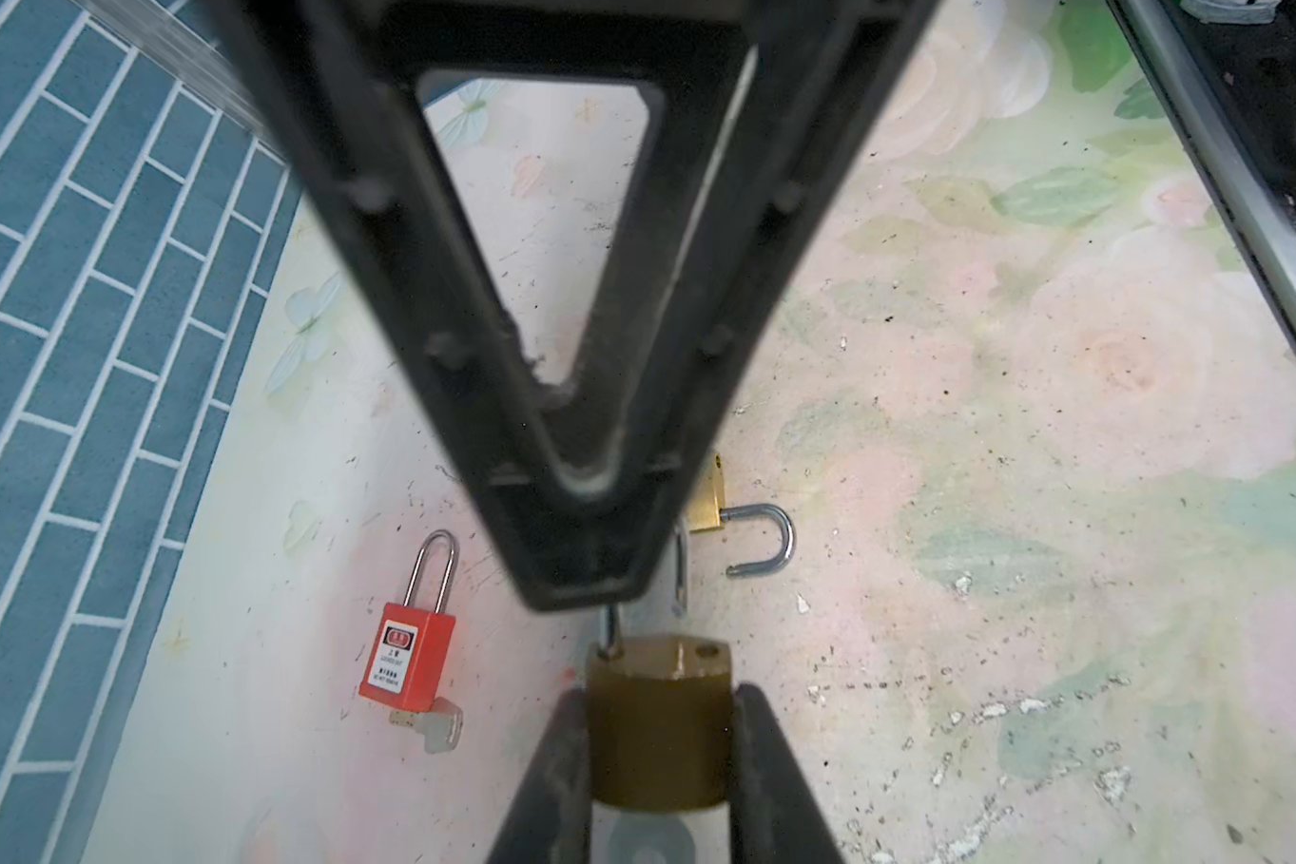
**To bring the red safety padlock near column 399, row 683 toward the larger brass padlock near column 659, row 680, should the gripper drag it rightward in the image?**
yes

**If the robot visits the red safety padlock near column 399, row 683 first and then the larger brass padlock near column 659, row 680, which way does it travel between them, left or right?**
right

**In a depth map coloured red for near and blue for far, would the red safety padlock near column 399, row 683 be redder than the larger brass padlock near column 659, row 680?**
no

